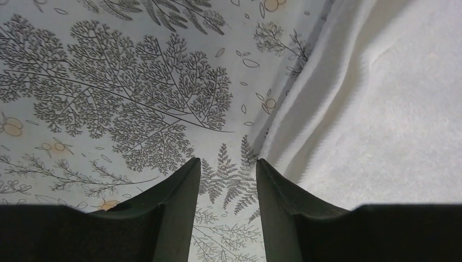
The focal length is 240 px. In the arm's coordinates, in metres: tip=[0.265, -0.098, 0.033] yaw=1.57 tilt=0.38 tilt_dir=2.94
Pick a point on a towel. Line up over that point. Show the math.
Towel: pixel (363, 142)
Going straight down, the gripper lands at: (225, 138)
Offset right in the image: about 0.097 m
Offset up in the image: about 0.003 m
Image right, in the arm's axes = (cos(yaw), sin(yaw)) = (cos(1.57), sin(1.57)) = (0.001, 1.000)
Image up, in the arm's axes = (-sin(yaw), cos(yaw)) = (-1.000, 0.001)
Move = offset right * image right + offset up * image up = 0.097 * (0.001, 1.000) + 0.003 * (-1.000, 0.001) = (-0.003, 0.097) m
Target = tip + move = (0.265, -0.098) + (-0.003, 0.097) = (0.262, -0.001) m
Distance to move = sqrt((-0.003)^2 + 0.097^2) = 0.097 m
Lined up to begin with (within 0.02 m)? 0.097 >= 0.02, so no
